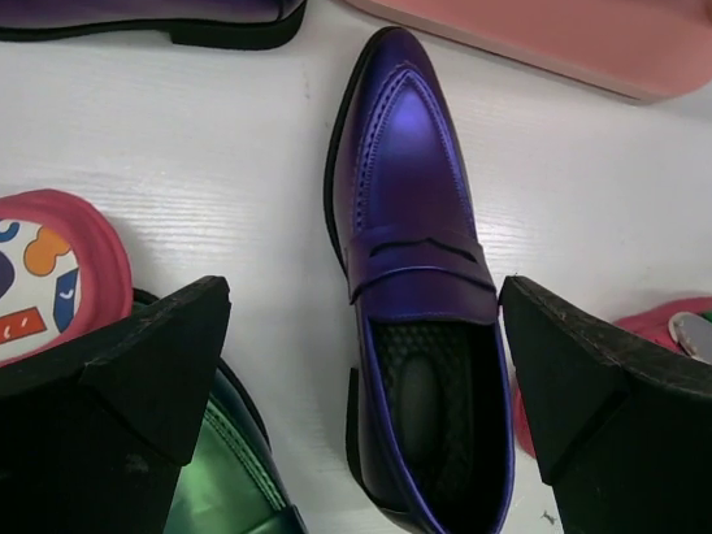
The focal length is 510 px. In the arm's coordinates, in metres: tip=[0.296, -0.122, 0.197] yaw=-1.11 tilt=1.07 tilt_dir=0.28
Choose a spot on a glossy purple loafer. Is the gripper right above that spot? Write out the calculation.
Glossy purple loafer: pixel (428, 424)
Where the gripper would land: (285, 296)
Gap right in the picture: about 0.084 m
Gap up in the picture: about -0.078 m
Picture right, in the arm's axes = (cos(yaw), sin(yaw)) = (cos(-1.11), sin(-1.11)) = (0.445, -0.896)
Picture up, in the arm's axes = (-sin(yaw), cos(yaw)) = (0.896, 0.445)
Move = gap right * picture right + gap up * picture up = 0.084 * (0.445, -0.896) + (-0.078) * (0.896, 0.445) = (-0.033, -0.110) m
Target = tip + move = (0.296, -0.122) + (-0.033, -0.110) = (0.263, -0.232) m
Distance to move = sqrt((-0.033)^2 + (-0.110)^2) = 0.115 m
Lined up (within 0.02 m)? 0.115 >= 0.02, so no
